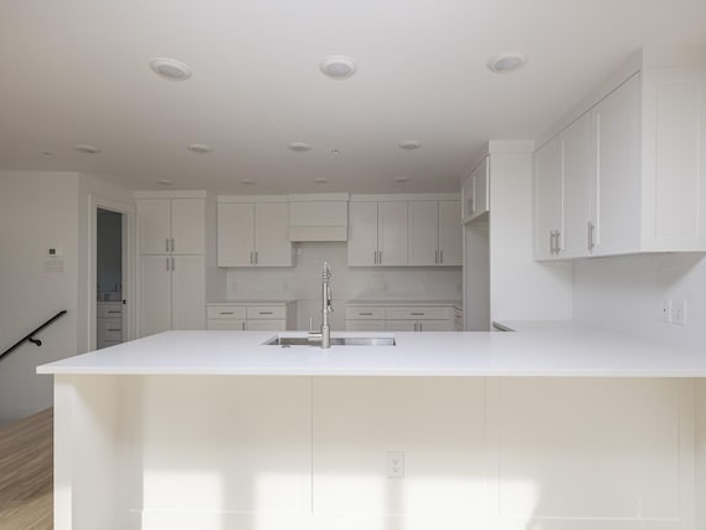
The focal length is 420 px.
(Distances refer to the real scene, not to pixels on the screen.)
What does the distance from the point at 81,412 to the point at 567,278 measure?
318 cm

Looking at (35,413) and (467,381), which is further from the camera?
(35,413)

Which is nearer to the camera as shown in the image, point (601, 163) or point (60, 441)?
point (60, 441)

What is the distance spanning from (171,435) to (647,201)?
2.41 meters

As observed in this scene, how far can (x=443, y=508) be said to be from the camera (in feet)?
6.30

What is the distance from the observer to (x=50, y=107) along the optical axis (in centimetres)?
250

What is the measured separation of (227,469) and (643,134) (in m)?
2.43

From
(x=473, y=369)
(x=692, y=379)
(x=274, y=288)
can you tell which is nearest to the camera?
(x=473, y=369)

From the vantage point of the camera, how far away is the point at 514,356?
1724 mm

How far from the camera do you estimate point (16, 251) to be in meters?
4.10

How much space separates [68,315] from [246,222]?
86.6 inches

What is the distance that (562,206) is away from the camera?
2650 millimetres

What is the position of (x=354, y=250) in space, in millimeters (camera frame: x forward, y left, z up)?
(5367, -17, 191)

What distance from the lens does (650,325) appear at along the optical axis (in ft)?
7.29

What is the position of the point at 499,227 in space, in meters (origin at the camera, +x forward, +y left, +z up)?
(3.22, -1.12, 0.29)

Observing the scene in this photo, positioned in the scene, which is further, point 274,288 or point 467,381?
point 274,288

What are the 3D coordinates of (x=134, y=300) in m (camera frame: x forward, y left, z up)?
(5.08, 2.64, -0.43)

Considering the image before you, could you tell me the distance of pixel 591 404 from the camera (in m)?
1.89

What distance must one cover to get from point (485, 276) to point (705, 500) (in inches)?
99.4

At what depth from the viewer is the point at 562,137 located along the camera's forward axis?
266cm

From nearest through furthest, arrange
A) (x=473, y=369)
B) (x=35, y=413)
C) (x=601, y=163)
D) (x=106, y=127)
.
(x=473, y=369)
(x=601, y=163)
(x=106, y=127)
(x=35, y=413)

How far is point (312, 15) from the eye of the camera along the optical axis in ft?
5.33

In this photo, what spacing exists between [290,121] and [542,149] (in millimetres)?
1775
